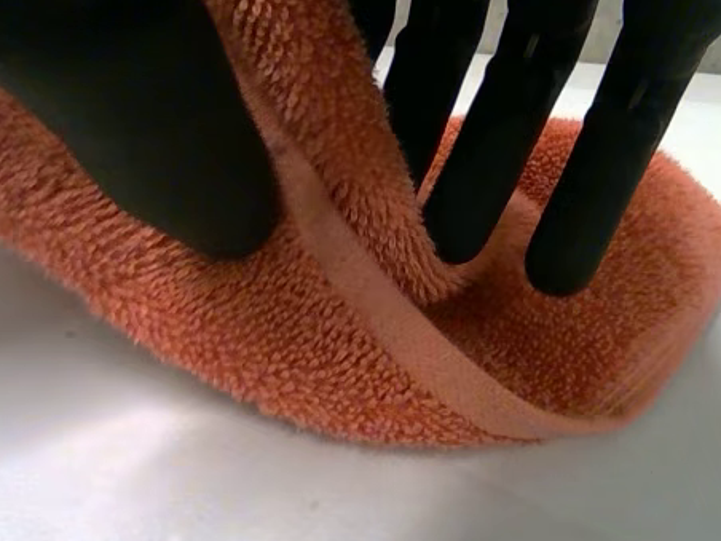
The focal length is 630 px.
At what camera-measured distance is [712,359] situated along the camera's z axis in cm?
13.8

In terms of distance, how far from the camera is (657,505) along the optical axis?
4.12 inches

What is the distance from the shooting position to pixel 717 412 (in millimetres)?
123

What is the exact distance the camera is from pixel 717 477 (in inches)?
4.28

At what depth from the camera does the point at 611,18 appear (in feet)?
1.873

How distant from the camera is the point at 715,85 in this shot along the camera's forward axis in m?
0.474

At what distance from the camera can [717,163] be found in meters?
0.276
